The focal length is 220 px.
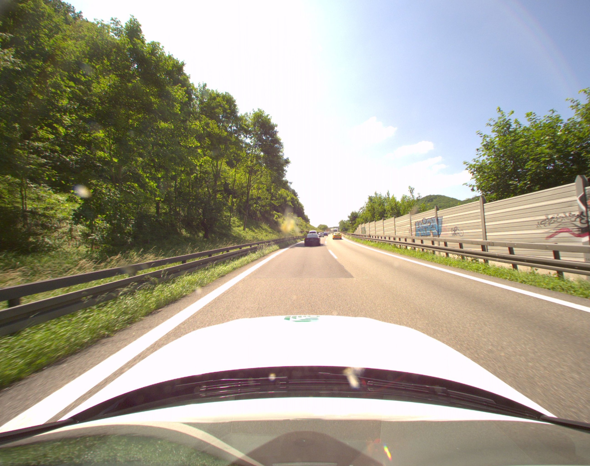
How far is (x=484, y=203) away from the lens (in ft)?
36.4

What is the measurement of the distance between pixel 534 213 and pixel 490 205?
83.3 inches

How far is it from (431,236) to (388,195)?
834 inches

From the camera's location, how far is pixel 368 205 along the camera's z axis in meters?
36.5

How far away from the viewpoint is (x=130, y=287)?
423 cm

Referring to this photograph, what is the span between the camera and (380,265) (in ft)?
33.3

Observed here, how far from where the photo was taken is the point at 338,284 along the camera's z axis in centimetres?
647

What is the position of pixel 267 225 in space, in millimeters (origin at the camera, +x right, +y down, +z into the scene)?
(-6381, -1208, 44599)

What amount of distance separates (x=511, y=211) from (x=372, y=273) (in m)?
6.94

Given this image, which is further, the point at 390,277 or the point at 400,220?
the point at 400,220

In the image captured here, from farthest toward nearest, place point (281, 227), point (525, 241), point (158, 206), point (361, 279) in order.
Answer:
point (281, 227) → point (158, 206) → point (525, 241) → point (361, 279)

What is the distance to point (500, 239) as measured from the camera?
10123 mm

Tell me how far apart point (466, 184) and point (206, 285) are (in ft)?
48.1

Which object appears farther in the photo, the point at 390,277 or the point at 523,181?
the point at 523,181

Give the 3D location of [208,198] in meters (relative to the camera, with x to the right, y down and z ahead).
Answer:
(-10.64, -3.88, 25.81)

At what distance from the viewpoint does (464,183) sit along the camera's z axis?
42.2 feet

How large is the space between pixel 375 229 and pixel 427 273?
23635 mm

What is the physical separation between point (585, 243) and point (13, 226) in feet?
76.5

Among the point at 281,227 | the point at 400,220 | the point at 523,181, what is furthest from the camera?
the point at 281,227

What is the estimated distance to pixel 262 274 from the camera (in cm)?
815

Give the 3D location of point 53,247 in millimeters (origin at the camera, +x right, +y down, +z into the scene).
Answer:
(-12442, 815, 11181)

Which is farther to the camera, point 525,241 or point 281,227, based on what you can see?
point 281,227

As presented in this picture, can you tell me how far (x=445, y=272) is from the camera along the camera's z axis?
8456 mm
